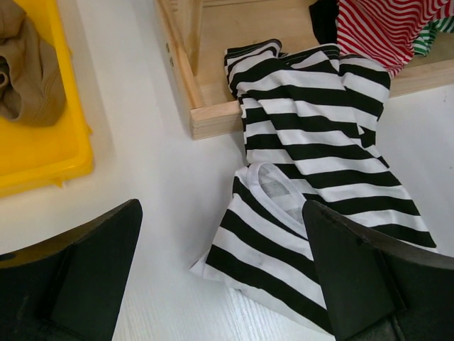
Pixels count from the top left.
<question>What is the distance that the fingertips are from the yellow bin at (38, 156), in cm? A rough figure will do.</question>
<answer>The distance separating the yellow bin from the fingertips is 29 cm.</answer>
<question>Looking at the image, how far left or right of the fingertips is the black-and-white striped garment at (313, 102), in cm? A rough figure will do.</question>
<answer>The off-center distance of the black-and-white striped garment from the gripper centerline is 10 cm right.</answer>
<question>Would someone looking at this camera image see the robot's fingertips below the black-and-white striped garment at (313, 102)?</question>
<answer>Yes.</answer>
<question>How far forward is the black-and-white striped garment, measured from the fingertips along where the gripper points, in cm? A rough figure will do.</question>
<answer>Counting only the direction the gripper points, the black-and-white striped garment is ahead of the jaw tips by 19 cm.</answer>
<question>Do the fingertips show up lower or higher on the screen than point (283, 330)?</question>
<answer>The fingertips are higher in the photo.</answer>
